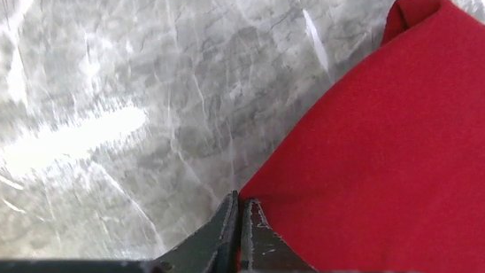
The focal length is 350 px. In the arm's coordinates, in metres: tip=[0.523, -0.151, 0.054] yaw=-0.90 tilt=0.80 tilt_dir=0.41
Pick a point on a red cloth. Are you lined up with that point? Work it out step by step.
Red cloth: at (411, 169)
Where the gripper would land, going straight down: (228, 188)
Gap right in the picture ≈ 0.107 m
Gap up in the picture ≈ 0.008 m
Picture right, in the arm's axes = (cos(yaw), sin(yaw)) = (cos(-0.90), sin(-0.90)) = (0.622, -0.783)
Picture up, in the arm's axes = (-sin(yaw), cos(yaw)) = (0.783, 0.622)
Move = gap right × picture right + gap up × picture up = 0.107 × (0.622, -0.783) + 0.008 × (0.783, 0.622) = (0.073, -0.079) m
New position = tip + move = (0.523, -0.151) + (0.073, -0.079) = (0.596, -0.230) m
Length of the move = √(0.073² + (-0.079)²) = 0.108 m
Lined up (within 0.02 m)? 0.108 ≥ 0.02, so no
